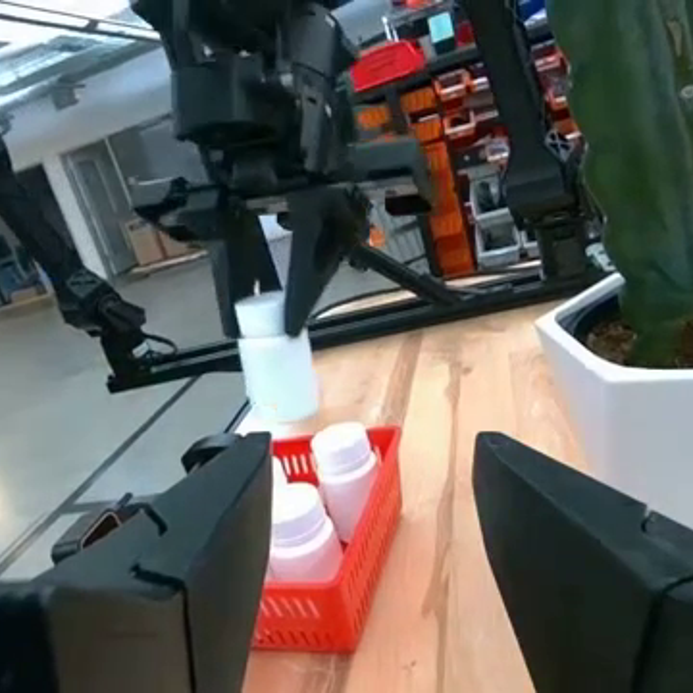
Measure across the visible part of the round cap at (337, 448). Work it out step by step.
Real size ≈ 3.3 cm
Edge pixels: (316, 456), (369, 438)
Size in pixels = √((369 - 316)² + (456 - 438)²) = 56 px
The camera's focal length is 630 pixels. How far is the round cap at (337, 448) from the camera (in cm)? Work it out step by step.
Depth = focal length · real size / size in pixels = 630 · 3.3 / 56 = 37.1 cm
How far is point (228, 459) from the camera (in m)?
0.092
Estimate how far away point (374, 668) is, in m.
0.310
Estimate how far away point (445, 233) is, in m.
2.490
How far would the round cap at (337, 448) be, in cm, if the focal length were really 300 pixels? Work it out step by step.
Depth = focal length · real size / size in pixels = 300 · 3.3 / 56 = 17.7 cm
